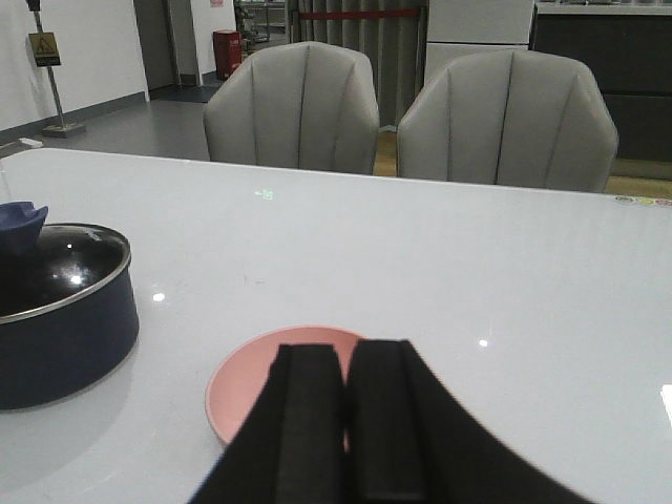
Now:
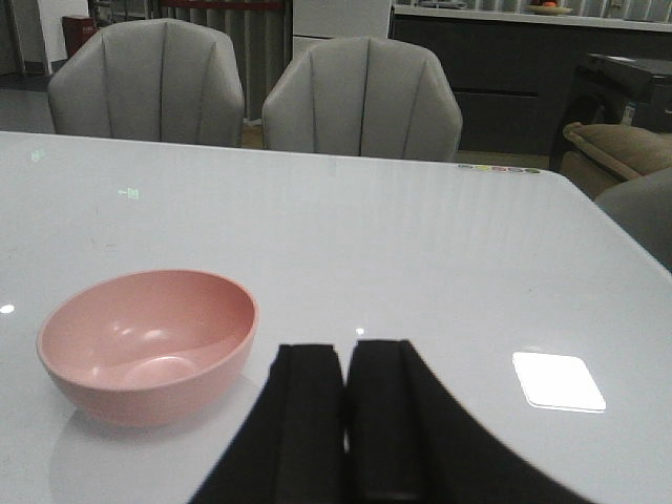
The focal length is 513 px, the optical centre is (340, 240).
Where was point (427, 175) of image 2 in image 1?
[579, 211]
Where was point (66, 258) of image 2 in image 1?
[222, 295]
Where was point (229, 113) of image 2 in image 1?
[364, 133]
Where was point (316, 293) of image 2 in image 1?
[457, 353]
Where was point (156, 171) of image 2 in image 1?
[299, 202]
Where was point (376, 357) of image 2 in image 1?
on the gripper
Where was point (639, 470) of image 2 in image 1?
out of view
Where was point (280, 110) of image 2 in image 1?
[415, 131]
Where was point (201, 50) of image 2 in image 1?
[340, 72]
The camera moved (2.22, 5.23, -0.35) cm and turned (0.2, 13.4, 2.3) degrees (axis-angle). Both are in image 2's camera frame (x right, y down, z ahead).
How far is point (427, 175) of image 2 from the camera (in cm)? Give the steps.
Match in image 1: (579, 211)
Lens distortion: small
Without the rotation = (579, 211) rotated by (-0.2, -13.4, -2.3) degrees = (444, 208)
Parallax in y = 208 - 175 = 33 px
Pixels from centre = 208 - 240 = -32 px
Depth = (focal length · move down - pixels from centre · move ahead) / parallax = (513 · 5.23 - (-32) · (-0.35)) / 33 = (2682.99 - 11.2) / 33 = 2671.79 / 33 = 81.0 cm
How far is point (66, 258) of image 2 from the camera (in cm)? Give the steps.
Match in image 1: (222, 295)
Lens distortion: small
Without the rotation = (222, 295) rotated by (-0.2, -13.4, -2.3) degrees = (88, 309)
Parallax in y = 309 - 258 = 51 px
Pixels from centre = 309 - 240 = 69 px
Depth = (focal length · move down - pixels from centre · move ahead) / parallax = (513 · 5.23 - 69 · (-0.35)) / 51 = (2682.99 - (-24.15)) / 51 = 2707.14 / 51 = 53.1 cm
